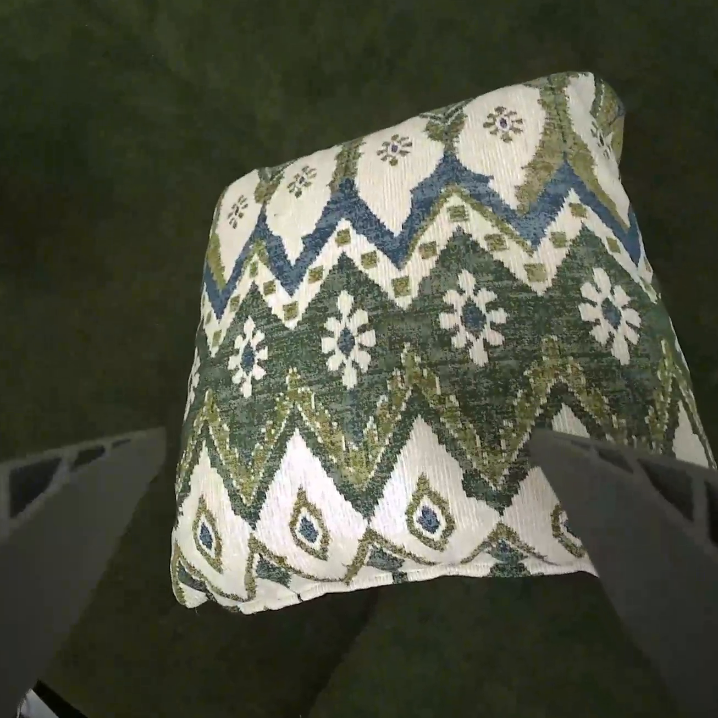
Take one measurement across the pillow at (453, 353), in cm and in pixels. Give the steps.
True size ≈ 35.1 cm
Endpoints: (184, 423), (659, 301)
Apparent size = √((659 − 184)² + (423 − 301)²) = 490 px
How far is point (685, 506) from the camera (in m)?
0.076
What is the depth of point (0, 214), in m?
0.524
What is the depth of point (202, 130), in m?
0.656
